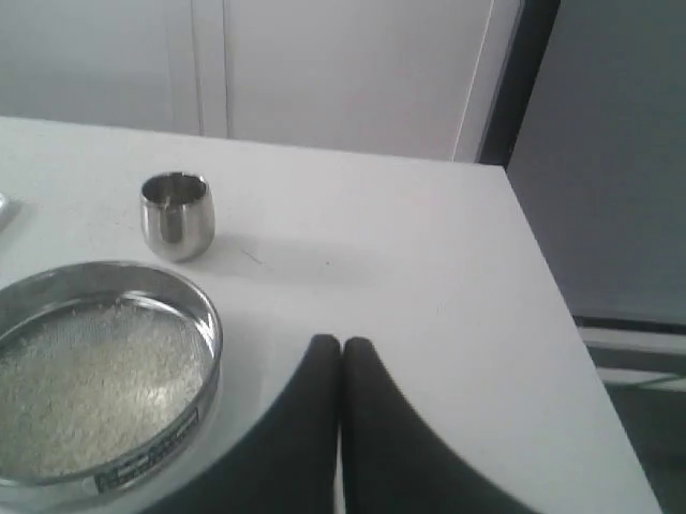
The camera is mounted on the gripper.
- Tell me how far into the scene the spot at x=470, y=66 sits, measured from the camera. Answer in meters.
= 1.095
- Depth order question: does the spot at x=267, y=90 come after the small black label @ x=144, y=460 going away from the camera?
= Yes.
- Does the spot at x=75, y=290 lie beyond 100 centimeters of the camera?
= No.
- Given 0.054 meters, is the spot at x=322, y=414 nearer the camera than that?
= No.
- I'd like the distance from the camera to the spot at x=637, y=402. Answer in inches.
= 57.8
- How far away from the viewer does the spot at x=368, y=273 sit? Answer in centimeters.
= 60.3
